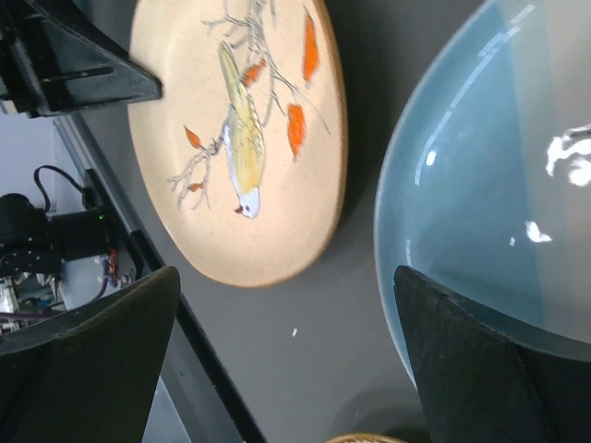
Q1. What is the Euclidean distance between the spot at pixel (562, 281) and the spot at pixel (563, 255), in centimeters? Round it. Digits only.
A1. 1

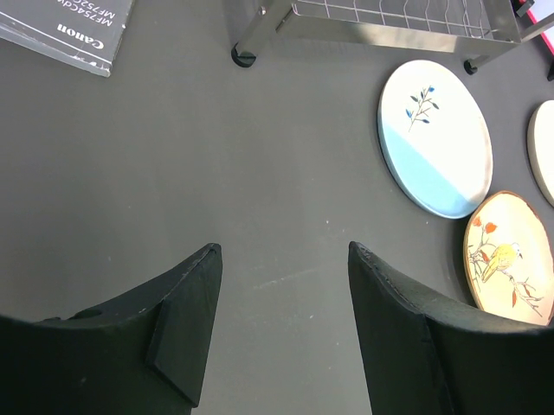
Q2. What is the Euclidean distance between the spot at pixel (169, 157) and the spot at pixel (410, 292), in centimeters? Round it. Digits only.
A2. 23

